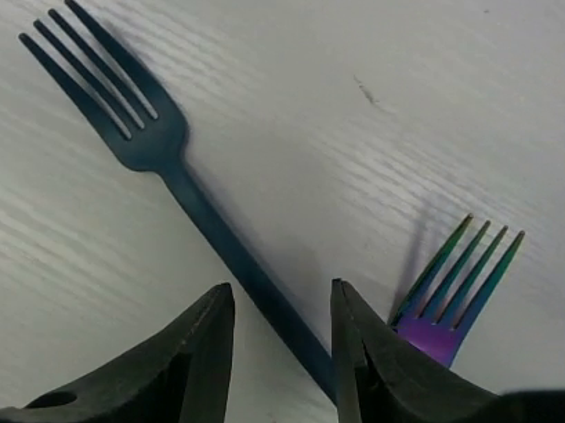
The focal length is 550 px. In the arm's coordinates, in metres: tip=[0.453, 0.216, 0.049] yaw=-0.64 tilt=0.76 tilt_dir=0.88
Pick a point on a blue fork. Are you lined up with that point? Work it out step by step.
Blue fork: at (142, 132)
Going straight down, the gripper lands at: (281, 277)
Error right in the image ≈ -0.038 m
Error up in the image ≈ 0.045 m
Image right, in the arm's axes = (cos(yaw), sin(yaw)) = (cos(-0.64), sin(-0.64)) = (0.802, -0.597)
Image up, in the arm's axes = (-sin(yaw), cos(yaw)) = (0.597, 0.802)
Move = error right × image right + error up × image up = -0.038 × (0.802, -0.597) + 0.045 × (0.597, 0.802) = (-0.004, 0.059) m
Goal = tip + move = (0.453, 0.216) + (-0.004, 0.059) = (0.449, 0.275) m
Length of the move = √((-0.004)² + 0.059²) = 0.059 m
Lined up (within 0.02 m)? 0.059 ≥ 0.02, so no
